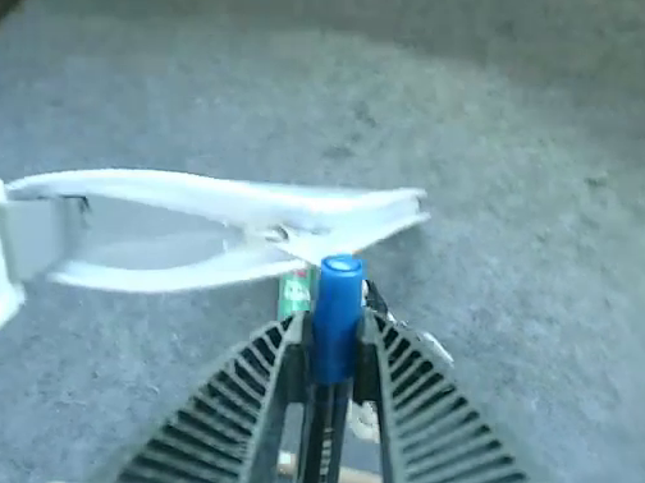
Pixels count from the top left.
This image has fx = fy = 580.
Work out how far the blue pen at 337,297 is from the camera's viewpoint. 11.9 cm
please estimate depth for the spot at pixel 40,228 19.9 cm
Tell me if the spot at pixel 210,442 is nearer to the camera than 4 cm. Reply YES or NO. NO
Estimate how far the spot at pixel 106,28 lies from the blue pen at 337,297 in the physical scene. 53.8 cm
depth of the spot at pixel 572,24 41.6 cm
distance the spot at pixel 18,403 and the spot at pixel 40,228 24.1 cm
